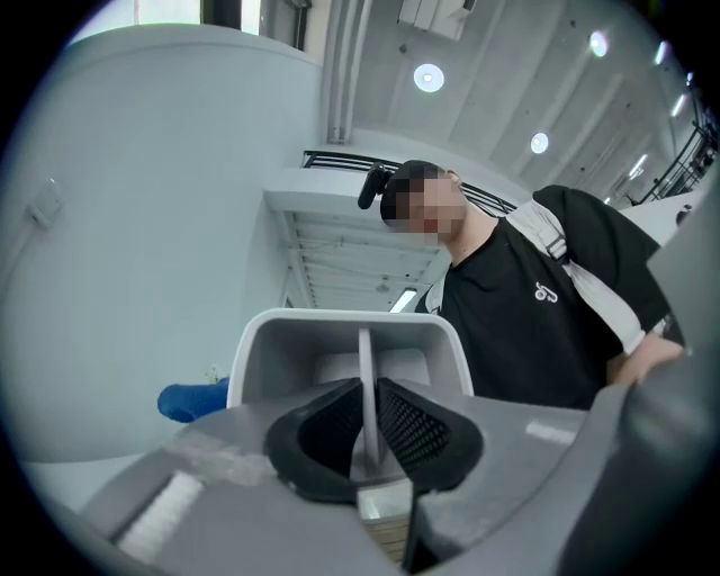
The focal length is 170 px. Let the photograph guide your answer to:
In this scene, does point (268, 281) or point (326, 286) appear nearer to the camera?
point (268, 281)

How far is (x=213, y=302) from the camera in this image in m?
0.768

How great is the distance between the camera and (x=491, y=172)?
2652 mm

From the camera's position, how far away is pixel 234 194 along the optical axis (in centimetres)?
79.6

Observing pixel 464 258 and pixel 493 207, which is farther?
pixel 493 207

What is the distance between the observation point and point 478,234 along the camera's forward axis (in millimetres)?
291

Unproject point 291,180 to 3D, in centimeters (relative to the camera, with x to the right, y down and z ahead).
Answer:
(-62.8, -95.9, 123.2)

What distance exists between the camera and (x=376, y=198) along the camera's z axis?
1.279 metres

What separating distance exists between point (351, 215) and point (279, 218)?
2.274ft

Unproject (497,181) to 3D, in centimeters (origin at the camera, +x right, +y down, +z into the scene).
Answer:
(284.1, -239.2, 272.1)

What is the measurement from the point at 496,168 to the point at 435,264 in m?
2.965

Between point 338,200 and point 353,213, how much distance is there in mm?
175

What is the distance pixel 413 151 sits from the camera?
2.555m

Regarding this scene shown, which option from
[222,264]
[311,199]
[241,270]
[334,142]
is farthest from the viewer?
[334,142]

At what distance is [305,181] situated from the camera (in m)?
1.251

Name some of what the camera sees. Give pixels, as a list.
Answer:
- box (351, 348)

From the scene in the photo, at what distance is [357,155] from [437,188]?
2.235 metres

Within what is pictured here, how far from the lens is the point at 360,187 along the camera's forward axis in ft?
4.347
